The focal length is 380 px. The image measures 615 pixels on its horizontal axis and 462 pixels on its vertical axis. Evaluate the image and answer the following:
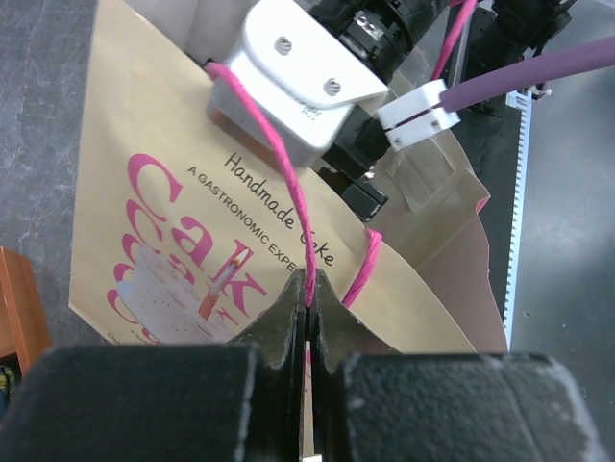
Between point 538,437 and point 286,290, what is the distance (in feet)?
0.313

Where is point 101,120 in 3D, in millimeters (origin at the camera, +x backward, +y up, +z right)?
(-155, 46, -88)

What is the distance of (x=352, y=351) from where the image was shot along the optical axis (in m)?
0.075

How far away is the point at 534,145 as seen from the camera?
54.1 cm

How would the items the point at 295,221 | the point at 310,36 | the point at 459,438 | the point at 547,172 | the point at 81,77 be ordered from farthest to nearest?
the point at 547,172 > the point at 81,77 > the point at 295,221 > the point at 310,36 > the point at 459,438

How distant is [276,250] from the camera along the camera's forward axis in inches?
5.96

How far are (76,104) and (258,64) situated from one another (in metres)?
0.403

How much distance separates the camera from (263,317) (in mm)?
98

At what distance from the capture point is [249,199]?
14.8 centimetres

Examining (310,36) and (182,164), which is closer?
(310,36)

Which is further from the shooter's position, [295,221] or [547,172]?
[547,172]

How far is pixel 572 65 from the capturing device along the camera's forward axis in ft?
0.330

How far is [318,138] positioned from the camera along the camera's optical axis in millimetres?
120

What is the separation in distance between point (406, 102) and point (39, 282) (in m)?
0.387

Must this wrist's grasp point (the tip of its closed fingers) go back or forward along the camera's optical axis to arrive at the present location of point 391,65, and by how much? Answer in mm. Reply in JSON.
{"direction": "forward", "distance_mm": 55}

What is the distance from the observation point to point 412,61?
1.782 ft

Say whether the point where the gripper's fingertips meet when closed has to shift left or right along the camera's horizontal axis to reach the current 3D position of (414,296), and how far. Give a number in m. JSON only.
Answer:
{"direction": "right", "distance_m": 0.043}

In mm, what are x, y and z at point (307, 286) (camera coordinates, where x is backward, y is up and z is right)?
(-126, -18, -2)

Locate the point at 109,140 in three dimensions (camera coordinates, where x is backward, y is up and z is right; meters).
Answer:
(-0.157, 0.039, -0.086)

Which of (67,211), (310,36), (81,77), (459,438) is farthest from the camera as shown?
(81,77)

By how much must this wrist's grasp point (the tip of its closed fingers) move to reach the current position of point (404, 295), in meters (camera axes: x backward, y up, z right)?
(-0.003, -0.007, 0.039)

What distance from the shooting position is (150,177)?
15.7cm

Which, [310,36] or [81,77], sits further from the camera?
[81,77]

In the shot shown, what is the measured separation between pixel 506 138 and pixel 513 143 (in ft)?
0.041

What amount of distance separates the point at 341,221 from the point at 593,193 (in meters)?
0.557

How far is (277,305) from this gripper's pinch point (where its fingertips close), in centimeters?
4.4

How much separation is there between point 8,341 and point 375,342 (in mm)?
388
